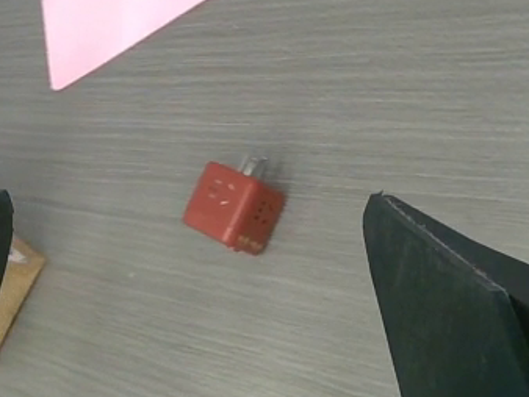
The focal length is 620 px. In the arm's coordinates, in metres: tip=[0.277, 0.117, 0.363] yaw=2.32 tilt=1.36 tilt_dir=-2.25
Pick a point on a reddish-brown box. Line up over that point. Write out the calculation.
Reddish-brown box: pixel (233, 208)
Where the gripper would land: (471, 339)
Error right in the image ≈ -0.149 m
Error up in the image ≈ 0.101 m
Image right, in the arm's axes = (cos(yaw), sin(yaw)) = (cos(2.32), sin(2.32)) = (-0.681, 0.732)
Image up, in the arm's axes = (-sin(yaw), cos(yaw)) = (-0.732, -0.681)
Move = error right × image right + error up × image up = -0.149 × (-0.681, 0.732) + 0.101 × (-0.732, -0.681) = (0.028, -0.178) m
New position = tip + move = (0.277, 0.117) + (0.028, -0.178) = (0.305, -0.061) m
Length of the move = √(0.028² + (-0.178)²) = 0.180 m
Lined up before moving (within 0.02 m)? 0.180 ≥ 0.02, so no
